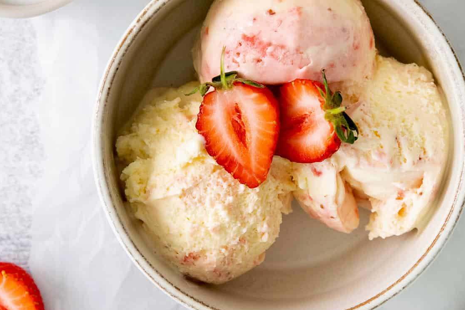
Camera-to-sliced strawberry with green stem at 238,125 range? The distance from the camera to the sliced strawberry with green stem at 238,125 is 36.6 centimeters.
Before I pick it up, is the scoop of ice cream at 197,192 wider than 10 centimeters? no
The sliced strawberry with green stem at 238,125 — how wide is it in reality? The width across the sliced strawberry with green stem at 238,125 works out to 2.4 centimeters.
